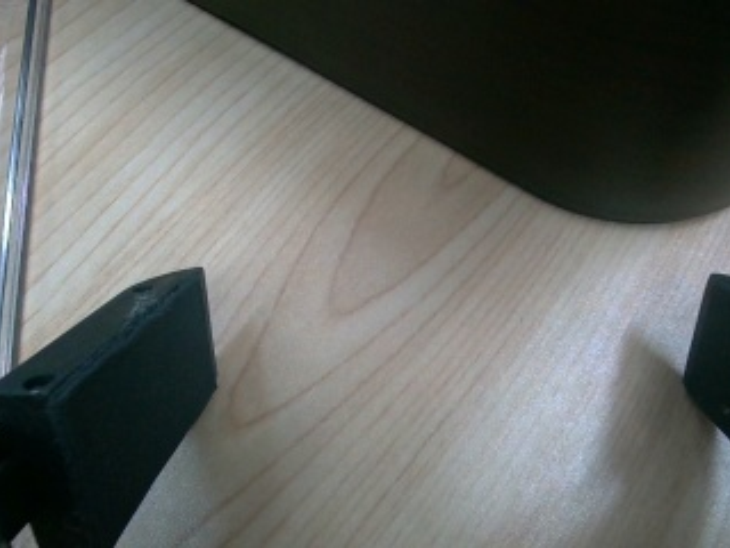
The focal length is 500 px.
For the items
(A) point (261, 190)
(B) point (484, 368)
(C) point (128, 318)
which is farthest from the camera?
(A) point (261, 190)

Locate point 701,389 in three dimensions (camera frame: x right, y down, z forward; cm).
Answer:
(5.8, 2.0, 8.0)

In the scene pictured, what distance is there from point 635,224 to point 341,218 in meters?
0.07

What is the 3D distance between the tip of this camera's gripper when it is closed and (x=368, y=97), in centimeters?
5.5

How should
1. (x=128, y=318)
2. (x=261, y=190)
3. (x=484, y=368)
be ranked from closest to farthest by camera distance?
(x=128, y=318) → (x=484, y=368) → (x=261, y=190)

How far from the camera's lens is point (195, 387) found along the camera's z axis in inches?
3.20

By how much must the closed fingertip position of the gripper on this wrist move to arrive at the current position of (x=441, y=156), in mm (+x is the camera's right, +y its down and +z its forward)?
(0, -35, 4)

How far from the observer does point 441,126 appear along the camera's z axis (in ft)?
0.37

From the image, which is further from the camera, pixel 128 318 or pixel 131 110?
pixel 131 110

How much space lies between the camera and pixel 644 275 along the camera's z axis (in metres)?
0.10

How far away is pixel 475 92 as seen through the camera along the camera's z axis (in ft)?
0.32

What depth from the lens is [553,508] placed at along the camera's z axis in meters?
0.08

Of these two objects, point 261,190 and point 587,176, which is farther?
point 261,190

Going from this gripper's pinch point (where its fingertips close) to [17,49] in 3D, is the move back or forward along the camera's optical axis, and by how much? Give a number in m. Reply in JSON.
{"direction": "forward", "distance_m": 0.028}

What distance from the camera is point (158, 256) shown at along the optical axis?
4.34 inches

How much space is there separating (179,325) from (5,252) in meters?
0.06

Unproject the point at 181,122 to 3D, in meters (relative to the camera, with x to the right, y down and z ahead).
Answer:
(-0.045, -0.038, 0.126)

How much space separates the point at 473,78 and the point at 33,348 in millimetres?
101

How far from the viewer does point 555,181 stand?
0.10m

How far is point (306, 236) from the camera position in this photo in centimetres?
11.0

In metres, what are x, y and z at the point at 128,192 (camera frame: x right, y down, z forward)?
(-0.054, -0.019, 0.118)

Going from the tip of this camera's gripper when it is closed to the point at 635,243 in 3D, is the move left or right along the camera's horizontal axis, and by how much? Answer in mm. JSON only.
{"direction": "right", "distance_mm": 40}

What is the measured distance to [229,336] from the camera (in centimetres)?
10.1

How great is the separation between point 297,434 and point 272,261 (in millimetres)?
37

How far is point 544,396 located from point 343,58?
87 mm

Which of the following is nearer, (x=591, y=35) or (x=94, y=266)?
(x=591, y=35)

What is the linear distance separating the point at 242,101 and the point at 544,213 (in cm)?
7.9
